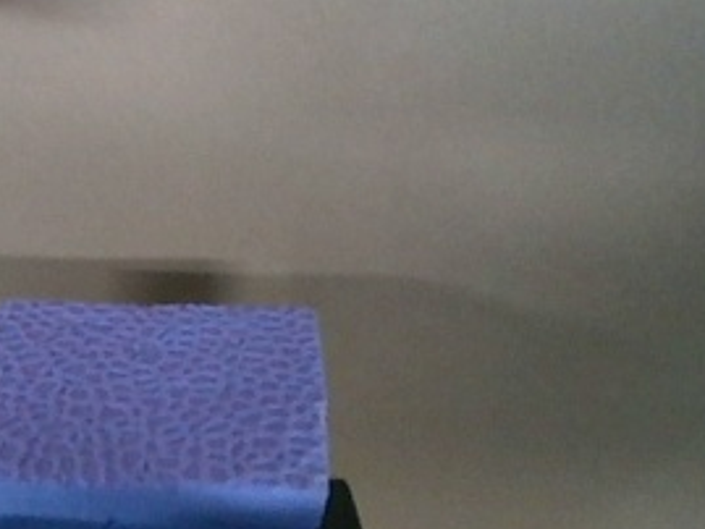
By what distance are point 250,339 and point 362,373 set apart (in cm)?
7.1

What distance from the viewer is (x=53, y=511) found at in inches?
5.26

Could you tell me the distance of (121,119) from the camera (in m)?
0.207

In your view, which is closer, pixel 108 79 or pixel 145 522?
pixel 145 522

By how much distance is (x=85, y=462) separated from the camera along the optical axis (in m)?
0.137

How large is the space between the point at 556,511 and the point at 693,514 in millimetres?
33

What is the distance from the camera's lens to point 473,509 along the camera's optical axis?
0.258 m

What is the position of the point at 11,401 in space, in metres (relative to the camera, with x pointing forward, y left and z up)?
(0.148, 0.051, -0.021)

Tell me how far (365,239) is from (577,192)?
46 millimetres

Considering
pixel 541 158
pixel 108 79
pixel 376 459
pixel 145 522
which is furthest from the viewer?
pixel 376 459

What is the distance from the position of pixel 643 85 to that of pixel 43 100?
125mm

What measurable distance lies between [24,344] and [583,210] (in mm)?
125

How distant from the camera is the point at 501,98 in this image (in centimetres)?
21.6

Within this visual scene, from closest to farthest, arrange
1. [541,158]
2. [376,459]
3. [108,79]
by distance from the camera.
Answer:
[108,79], [541,158], [376,459]

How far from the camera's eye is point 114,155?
0.210m

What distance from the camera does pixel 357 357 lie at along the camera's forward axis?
0.237 metres

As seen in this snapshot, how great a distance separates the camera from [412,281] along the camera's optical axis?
231 millimetres

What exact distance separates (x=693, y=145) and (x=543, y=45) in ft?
0.132

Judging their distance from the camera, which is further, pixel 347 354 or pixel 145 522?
pixel 347 354

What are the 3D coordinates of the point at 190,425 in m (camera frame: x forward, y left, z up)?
(0.147, 0.024, -0.023)

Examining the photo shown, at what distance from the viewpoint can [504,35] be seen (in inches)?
8.30

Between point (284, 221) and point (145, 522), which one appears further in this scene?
point (284, 221)

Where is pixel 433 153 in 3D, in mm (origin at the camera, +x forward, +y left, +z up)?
(219, -17, 24)
